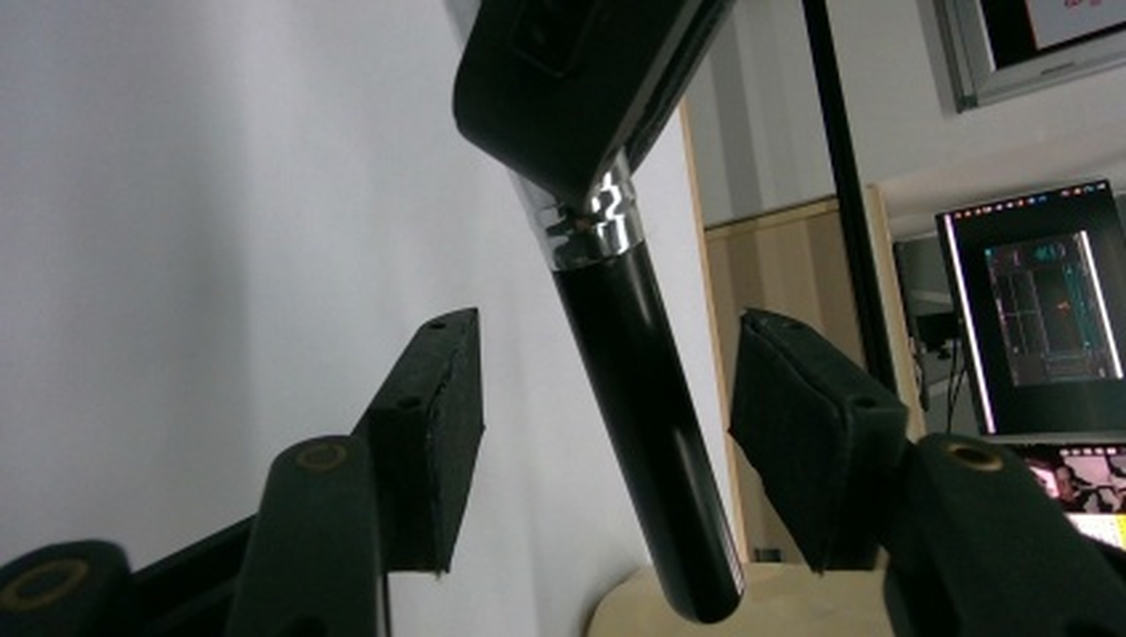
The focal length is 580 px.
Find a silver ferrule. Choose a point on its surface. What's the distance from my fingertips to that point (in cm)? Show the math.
Where the fingertips would meet: pixel (607, 351), depth ≈ 11.2 cm
Silver ferrule: pixel (588, 234), depth ≈ 9.0 cm
Ahead = object depth − fingertip depth = 9.0 − 11.2 = -2.2 cm
Right of the fingertips ≈ -0.5 cm
Down from the fingertips ≈ -1.9 cm
Total distance = √(ahead² + right² + down²) = √((-2.2)² + (-0.5)² + (-1.9)²) = 2.9 cm
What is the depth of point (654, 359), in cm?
9.7
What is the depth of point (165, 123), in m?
0.122
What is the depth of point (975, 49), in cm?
119.0
